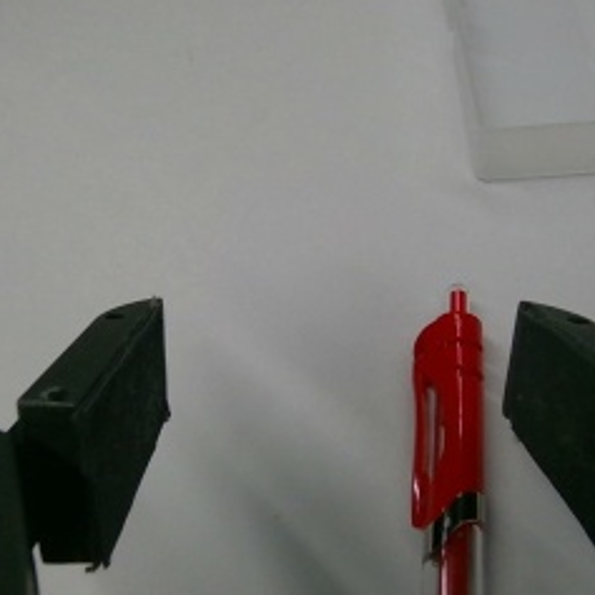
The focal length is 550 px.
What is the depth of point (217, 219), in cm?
18.2
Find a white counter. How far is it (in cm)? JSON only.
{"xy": [131, 156], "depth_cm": 21.3}
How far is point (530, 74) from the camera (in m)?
0.198
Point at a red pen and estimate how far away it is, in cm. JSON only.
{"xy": [448, 420], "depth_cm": 11.8}
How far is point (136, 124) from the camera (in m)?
0.226
